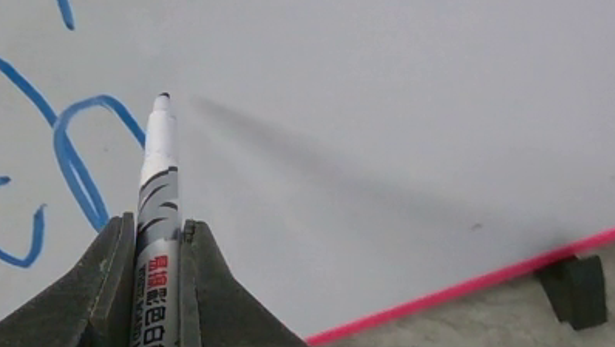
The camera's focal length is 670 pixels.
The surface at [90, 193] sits 0.208 m from the camera.
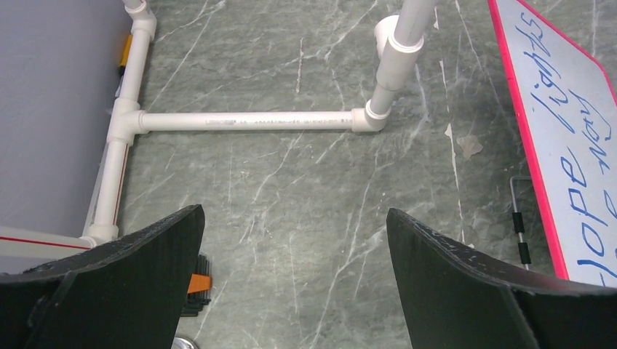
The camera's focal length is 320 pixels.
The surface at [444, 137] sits 0.450 m from the camera.
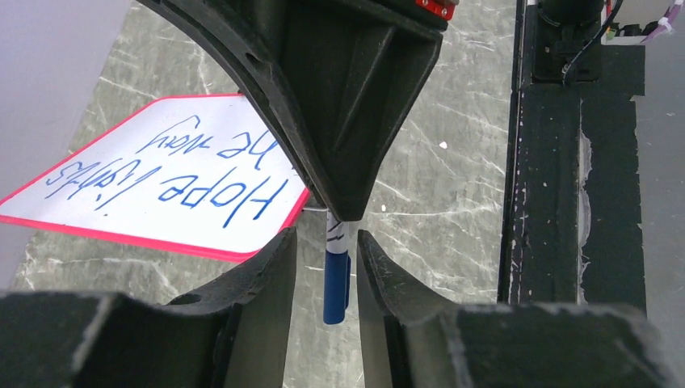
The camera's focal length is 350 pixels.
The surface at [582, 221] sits 0.357 m from the camera.
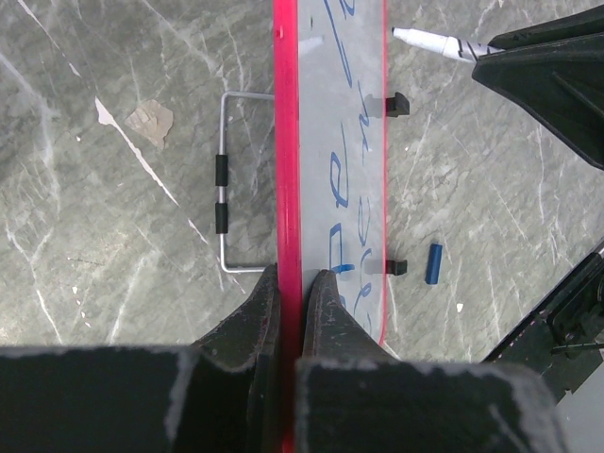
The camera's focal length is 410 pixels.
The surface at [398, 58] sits 0.396 m from the camera.
